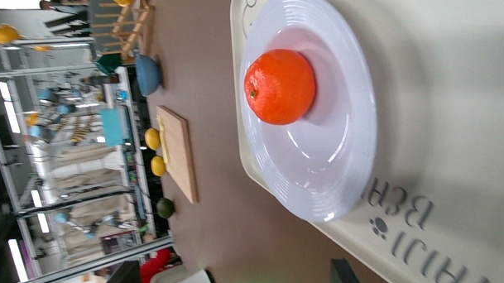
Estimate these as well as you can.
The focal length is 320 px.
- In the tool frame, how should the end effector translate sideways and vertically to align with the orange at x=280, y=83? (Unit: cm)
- 3 centimetres to the right, then 10 centimetres up
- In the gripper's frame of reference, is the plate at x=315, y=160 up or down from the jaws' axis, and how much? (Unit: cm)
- 2 centimetres up
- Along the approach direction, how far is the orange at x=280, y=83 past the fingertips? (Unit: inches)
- 6 inches
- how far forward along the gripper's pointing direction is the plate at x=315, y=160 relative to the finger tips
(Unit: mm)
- 196 millimetres
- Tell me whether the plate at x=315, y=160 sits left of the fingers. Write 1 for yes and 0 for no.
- 0
